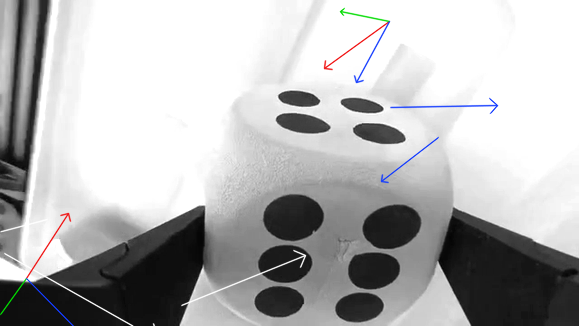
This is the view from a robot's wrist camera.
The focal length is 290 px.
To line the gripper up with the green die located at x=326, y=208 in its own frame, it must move 0.018 metres up.
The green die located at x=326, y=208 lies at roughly 0.078 metres from the camera.
